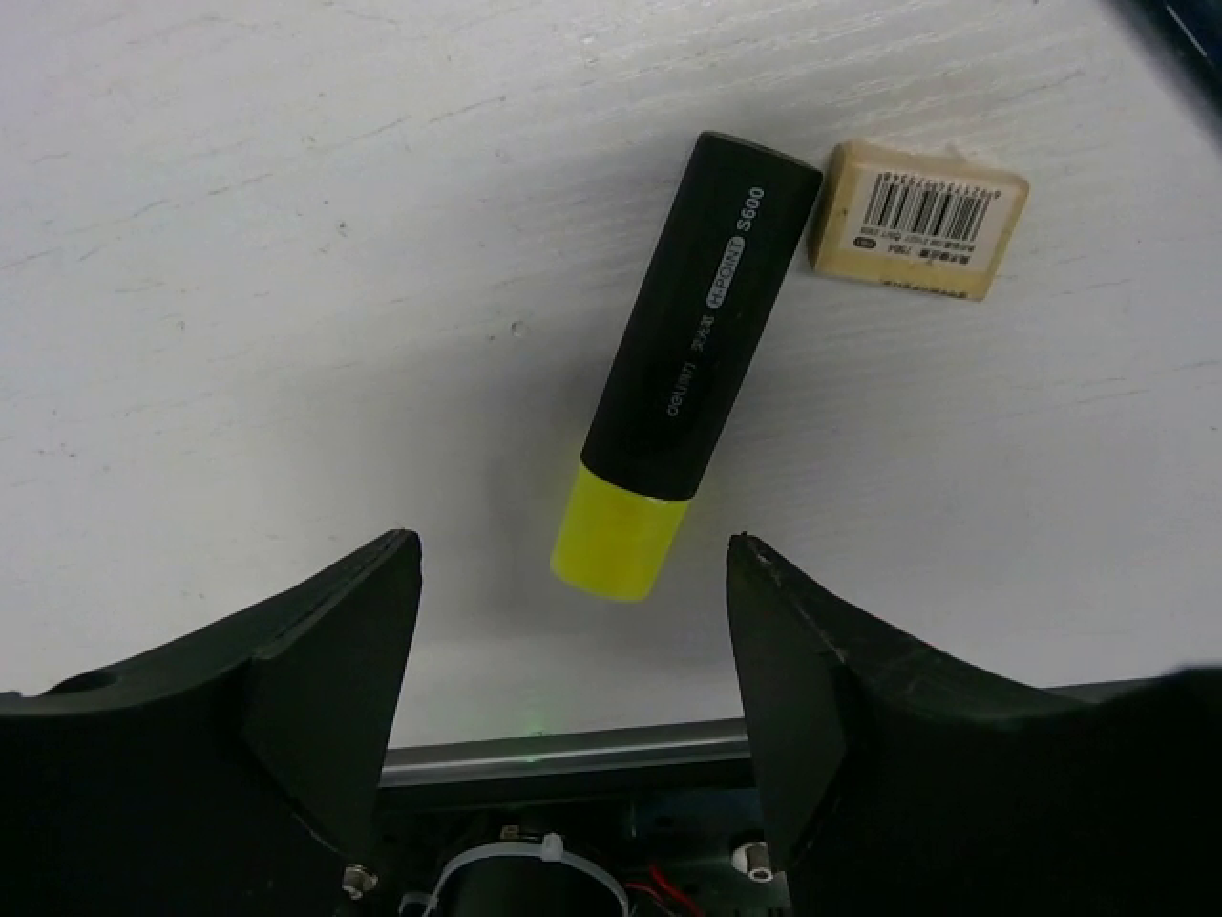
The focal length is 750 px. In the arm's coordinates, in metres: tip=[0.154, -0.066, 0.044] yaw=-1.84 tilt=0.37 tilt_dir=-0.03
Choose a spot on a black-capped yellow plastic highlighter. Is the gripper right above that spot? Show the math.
Black-capped yellow plastic highlighter: at (678, 363)
Spot straight below the gripper: (583, 488)
Offset right in the picture ≈ 0.021 m
Offset up in the picture ≈ 0.031 m
Picture right, in the arm's axes = (cos(yaw), sin(yaw)) = (cos(-1.84), sin(-1.84)) = (-0.266, -0.964)
Picture up, in the arm's axes = (-sin(yaw), cos(yaw)) = (0.964, -0.266)
Move = offset right · picture right + offset up · picture up = 0.021 · (-0.266, -0.964) + 0.031 · (0.964, -0.266) = (0.024, -0.028) m
New position = tip + move = (0.154, -0.066) + (0.024, -0.028) = (0.178, -0.094) m
Distance to move = √(0.024² + (-0.028)²) = 0.037 m
Lined up (within 0.02 m)? 0.037 ≥ 0.02, so no
